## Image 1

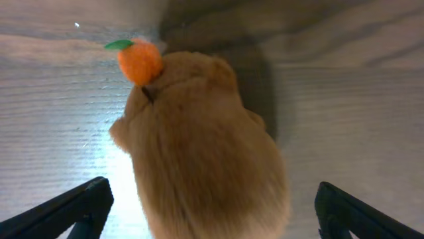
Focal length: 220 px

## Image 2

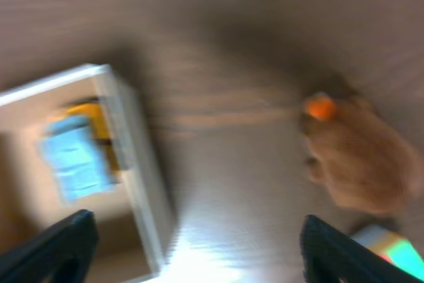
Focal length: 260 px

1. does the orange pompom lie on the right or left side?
right
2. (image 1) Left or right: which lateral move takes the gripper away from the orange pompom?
right
